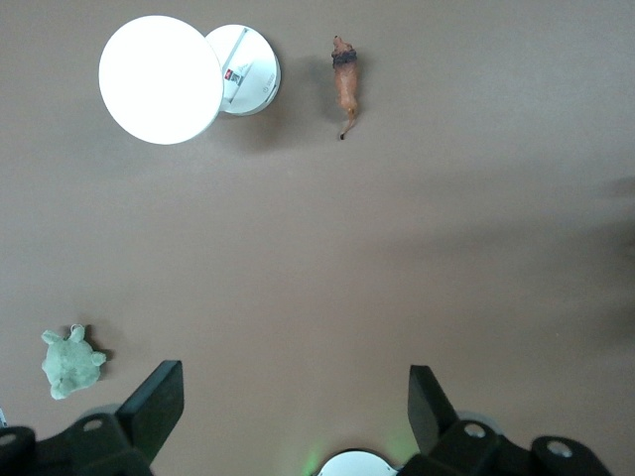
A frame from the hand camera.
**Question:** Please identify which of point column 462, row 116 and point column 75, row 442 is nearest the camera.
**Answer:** Point column 75, row 442

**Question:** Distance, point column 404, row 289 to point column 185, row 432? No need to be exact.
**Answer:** 50 cm

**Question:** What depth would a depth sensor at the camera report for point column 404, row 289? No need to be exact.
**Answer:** 64 cm

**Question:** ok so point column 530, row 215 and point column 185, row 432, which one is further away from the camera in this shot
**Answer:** Point column 185, row 432

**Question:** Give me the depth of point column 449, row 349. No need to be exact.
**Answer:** 66 cm

